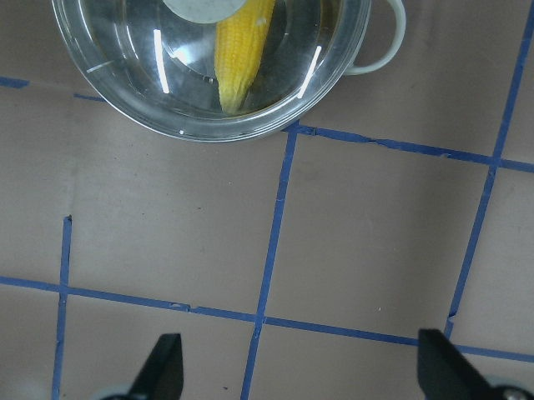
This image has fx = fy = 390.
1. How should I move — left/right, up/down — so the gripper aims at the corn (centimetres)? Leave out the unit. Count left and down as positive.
(+3.5, -17.9)
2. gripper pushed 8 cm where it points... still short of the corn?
Yep.
